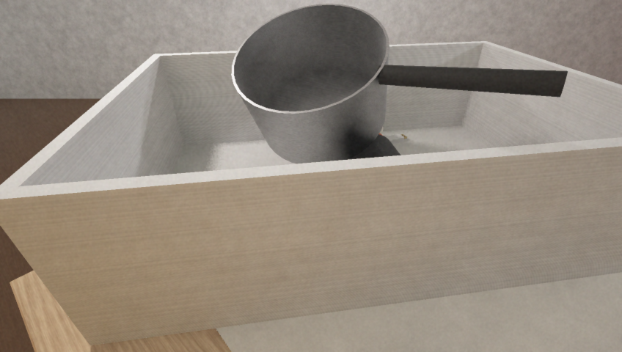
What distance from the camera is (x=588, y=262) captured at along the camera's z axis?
1.097 ft

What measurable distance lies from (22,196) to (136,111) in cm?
22.9

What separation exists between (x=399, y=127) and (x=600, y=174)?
409mm

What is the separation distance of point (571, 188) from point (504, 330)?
0.145 metres

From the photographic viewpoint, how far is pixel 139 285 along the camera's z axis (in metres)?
0.257

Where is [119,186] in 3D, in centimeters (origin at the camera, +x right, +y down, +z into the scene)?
(-12.7, 0.7, 20.8)

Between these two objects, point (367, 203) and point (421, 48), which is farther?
point (421, 48)

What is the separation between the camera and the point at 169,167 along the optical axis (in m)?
0.512

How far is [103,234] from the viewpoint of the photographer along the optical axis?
0.224 m

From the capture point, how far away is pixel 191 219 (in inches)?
8.97

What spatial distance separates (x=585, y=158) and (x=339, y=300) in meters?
0.241

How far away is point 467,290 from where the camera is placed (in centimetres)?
33.1

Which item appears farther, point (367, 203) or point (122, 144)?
point (122, 144)

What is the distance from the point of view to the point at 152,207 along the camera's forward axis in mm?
217

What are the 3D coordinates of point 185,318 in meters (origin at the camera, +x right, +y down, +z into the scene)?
(-0.115, 0.131, 0.289)

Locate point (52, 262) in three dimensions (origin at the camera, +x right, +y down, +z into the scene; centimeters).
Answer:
(-19.0, 6.3, 23.1)

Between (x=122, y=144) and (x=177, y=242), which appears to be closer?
(x=177, y=242)

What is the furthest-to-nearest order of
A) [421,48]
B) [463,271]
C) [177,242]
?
[421,48]
[463,271]
[177,242]

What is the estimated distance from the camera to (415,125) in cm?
65.8

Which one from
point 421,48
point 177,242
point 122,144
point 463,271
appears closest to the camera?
point 177,242

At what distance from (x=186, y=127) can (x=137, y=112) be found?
0.182 metres

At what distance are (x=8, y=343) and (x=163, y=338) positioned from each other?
133.0 centimetres

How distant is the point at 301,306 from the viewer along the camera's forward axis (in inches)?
11.98
